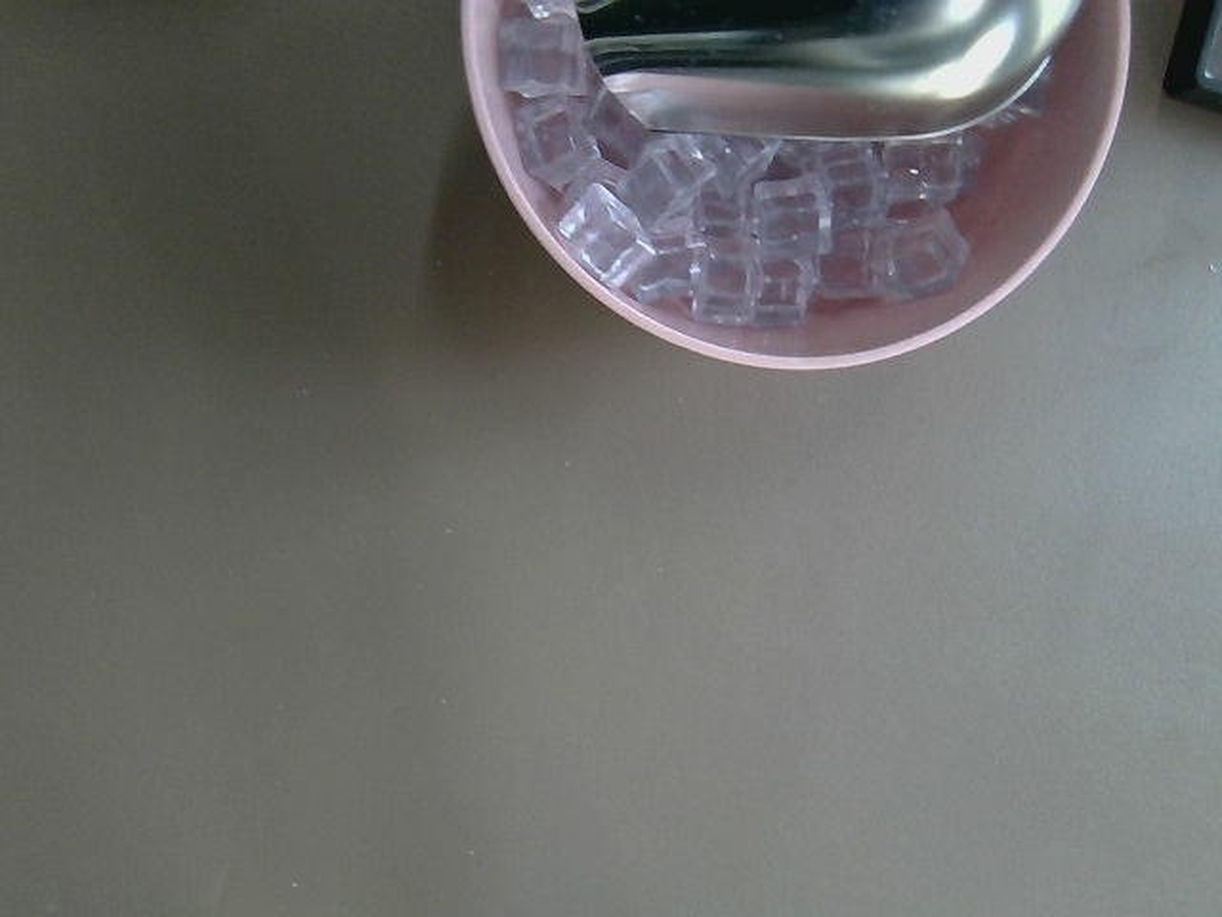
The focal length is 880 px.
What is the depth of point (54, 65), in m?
0.322
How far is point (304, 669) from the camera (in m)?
0.356
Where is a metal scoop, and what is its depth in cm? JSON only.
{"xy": [766, 67], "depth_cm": 28.5}
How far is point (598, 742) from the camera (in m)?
0.379
